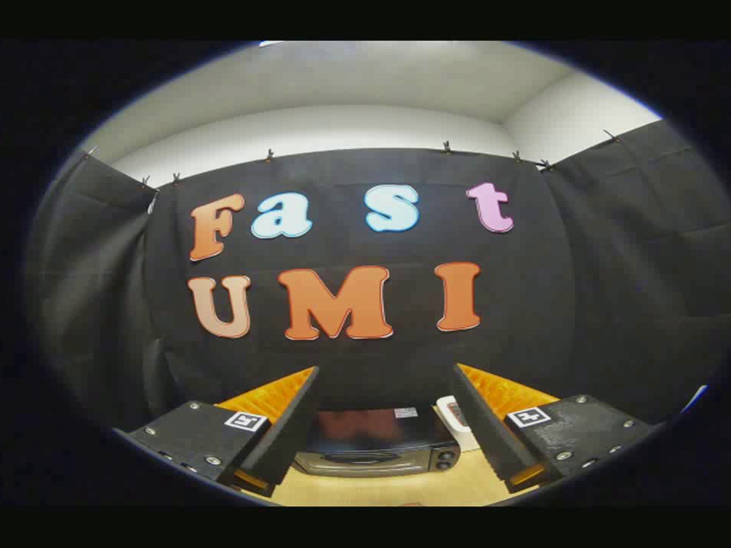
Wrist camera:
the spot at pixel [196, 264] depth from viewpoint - 87 cm
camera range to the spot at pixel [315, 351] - 83 cm
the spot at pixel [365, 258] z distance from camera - 87 cm
